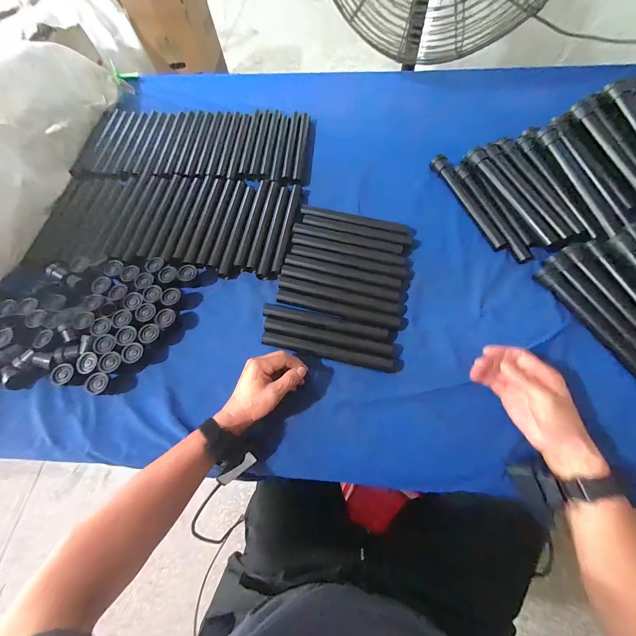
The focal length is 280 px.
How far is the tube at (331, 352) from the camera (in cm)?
46.8
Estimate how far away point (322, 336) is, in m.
0.470
